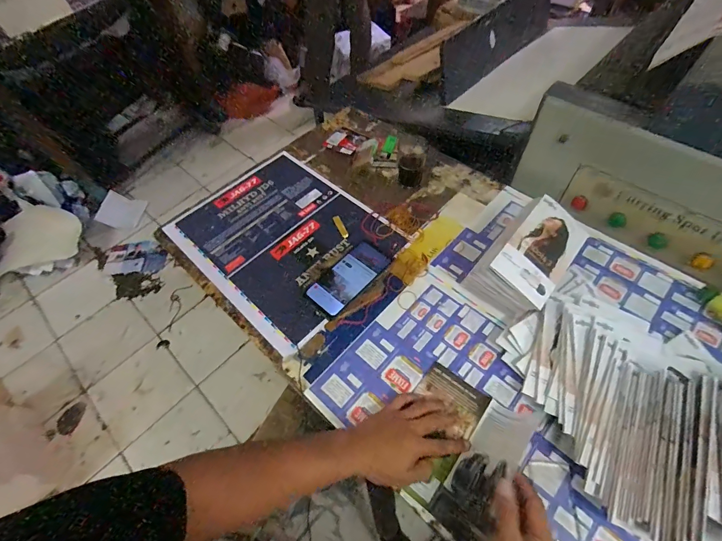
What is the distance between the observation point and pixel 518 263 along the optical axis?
537 millimetres

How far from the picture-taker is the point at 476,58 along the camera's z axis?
1080 millimetres

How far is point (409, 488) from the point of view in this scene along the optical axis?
47.1 cm

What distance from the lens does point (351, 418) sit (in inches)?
20.56

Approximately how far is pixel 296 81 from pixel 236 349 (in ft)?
5.592

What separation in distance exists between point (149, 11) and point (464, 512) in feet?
7.106

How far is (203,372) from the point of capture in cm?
134.9

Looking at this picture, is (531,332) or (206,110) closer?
(531,332)

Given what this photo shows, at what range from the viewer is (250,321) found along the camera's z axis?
2.035ft

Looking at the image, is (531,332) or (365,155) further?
(365,155)

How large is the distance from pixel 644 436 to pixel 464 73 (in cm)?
103.4

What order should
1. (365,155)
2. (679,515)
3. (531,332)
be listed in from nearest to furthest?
(679,515), (531,332), (365,155)

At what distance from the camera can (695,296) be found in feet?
1.938

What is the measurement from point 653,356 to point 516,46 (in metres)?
1.174

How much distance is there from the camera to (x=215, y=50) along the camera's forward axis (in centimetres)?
196.4

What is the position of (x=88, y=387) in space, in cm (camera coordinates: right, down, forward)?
(-105.5, 45.3, 134.8)

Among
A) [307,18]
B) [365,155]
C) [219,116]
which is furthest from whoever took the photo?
[219,116]

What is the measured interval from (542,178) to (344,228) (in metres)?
0.436

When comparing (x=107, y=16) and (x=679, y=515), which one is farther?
(x=107, y=16)

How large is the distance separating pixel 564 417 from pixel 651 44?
82.8 centimetres

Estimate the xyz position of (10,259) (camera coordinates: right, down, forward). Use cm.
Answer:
(-169.2, -5.1, 168.3)

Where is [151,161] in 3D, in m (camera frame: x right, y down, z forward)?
(-1.188, -0.617, 1.980)

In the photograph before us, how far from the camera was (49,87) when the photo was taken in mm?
1527
